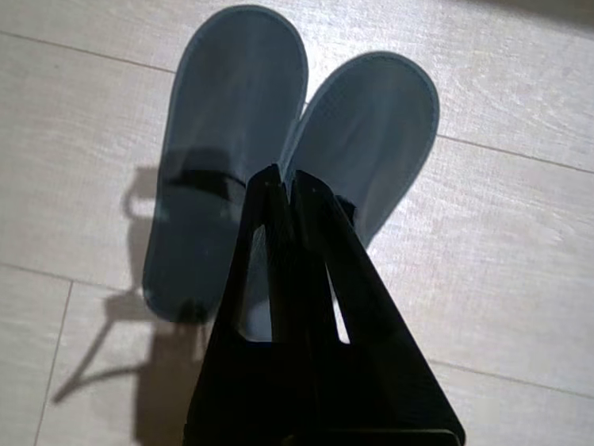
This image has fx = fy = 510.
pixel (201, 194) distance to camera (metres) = 0.422
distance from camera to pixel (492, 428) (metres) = 0.481
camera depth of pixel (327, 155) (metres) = 0.423
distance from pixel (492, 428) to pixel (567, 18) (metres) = 0.371
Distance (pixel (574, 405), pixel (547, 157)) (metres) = 0.224
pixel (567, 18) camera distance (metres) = 0.470
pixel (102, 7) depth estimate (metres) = 0.422
